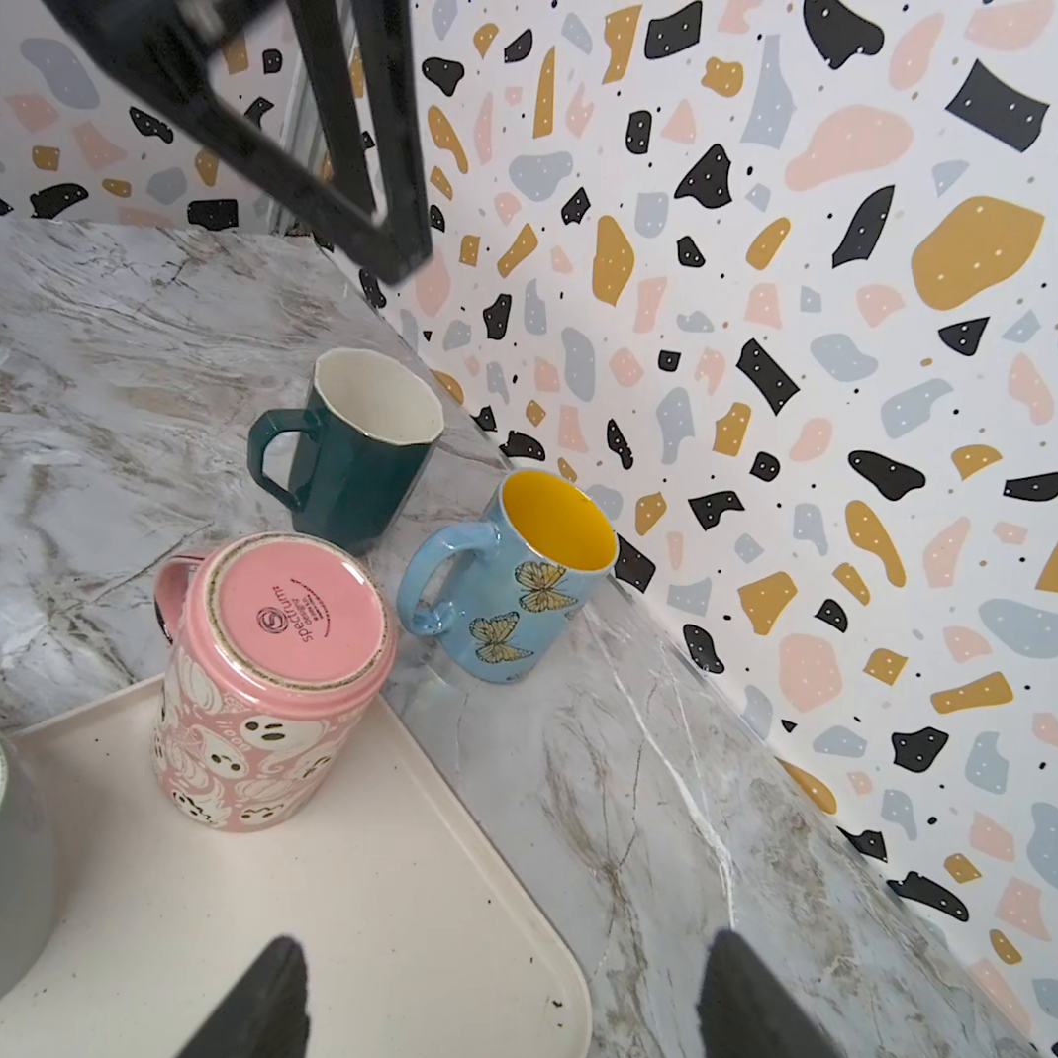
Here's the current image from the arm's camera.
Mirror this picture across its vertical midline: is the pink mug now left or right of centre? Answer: right
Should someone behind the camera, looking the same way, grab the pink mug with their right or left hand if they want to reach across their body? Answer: right
